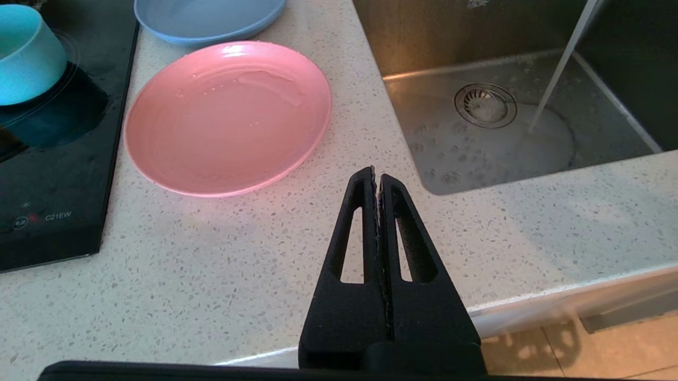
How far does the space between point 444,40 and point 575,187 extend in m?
0.46

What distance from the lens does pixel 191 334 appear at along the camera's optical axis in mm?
254

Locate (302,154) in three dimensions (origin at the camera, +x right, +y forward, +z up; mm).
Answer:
(-33, 312, 36)

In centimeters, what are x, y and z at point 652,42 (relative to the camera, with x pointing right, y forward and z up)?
(52.1, 57.3, 25.2)

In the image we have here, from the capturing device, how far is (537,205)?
0.29 meters

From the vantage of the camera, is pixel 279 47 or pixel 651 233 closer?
pixel 651 233

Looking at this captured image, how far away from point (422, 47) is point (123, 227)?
591 mm

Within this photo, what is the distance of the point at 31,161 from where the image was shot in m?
0.35

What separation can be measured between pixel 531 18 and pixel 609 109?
0.741ft

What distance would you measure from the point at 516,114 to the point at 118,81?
0.64 meters

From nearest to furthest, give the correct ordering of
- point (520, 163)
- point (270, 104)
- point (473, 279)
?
point (473, 279) → point (270, 104) → point (520, 163)

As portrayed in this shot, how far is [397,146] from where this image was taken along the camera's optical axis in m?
0.34

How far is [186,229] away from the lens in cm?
29.9

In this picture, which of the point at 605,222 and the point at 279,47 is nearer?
the point at 605,222

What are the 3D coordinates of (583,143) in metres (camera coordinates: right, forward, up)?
(0.431, 0.605, 0.090)

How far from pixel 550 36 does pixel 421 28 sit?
290 mm

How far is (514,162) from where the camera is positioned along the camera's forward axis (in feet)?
1.93

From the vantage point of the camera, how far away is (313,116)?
1.168 feet

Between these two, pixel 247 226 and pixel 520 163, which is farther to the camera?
pixel 520 163

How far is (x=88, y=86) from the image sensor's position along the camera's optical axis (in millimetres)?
395

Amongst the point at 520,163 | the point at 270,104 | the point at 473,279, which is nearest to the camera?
the point at 473,279

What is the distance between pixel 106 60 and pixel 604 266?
56.3cm

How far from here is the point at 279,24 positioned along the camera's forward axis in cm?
45.8
